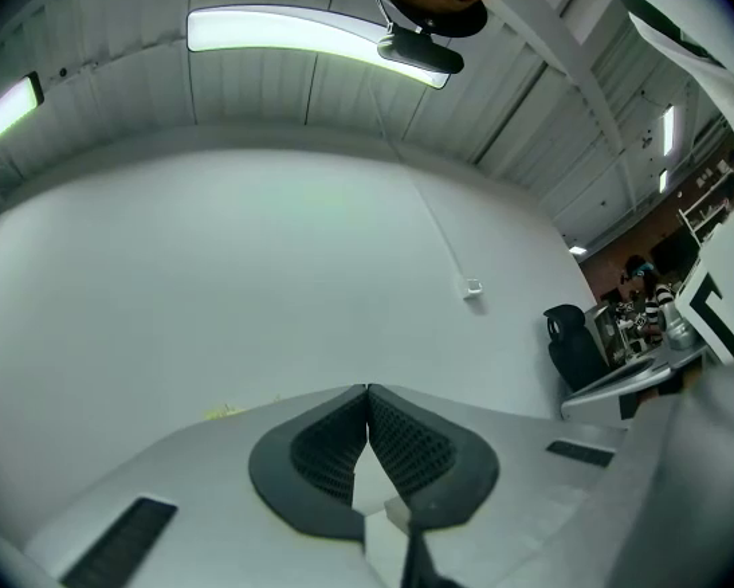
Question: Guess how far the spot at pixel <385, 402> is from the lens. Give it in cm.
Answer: About 8.7 centimetres

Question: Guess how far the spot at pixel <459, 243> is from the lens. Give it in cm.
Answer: About 86.6 centimetres

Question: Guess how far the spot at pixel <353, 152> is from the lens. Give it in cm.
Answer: About 96.6 centimetres

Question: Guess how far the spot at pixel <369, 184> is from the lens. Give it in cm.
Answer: About 86.4 centimetres

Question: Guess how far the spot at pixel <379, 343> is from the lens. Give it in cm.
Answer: About 56.1 centimetres

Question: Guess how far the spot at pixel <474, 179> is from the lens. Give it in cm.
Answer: About 130.8 centimetres

